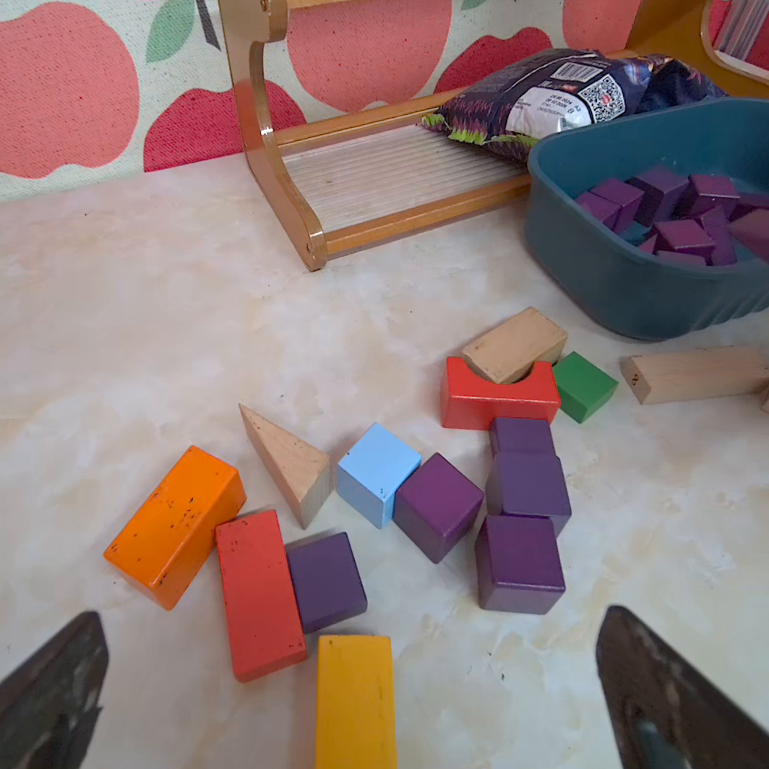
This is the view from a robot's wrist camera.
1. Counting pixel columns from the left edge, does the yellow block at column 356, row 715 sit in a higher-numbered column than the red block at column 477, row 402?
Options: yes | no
no
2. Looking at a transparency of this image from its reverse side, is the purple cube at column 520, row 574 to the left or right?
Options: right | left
left
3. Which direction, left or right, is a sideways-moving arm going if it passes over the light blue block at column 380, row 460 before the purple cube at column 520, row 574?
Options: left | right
right
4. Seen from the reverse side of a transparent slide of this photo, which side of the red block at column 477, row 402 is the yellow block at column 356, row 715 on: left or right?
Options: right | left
right
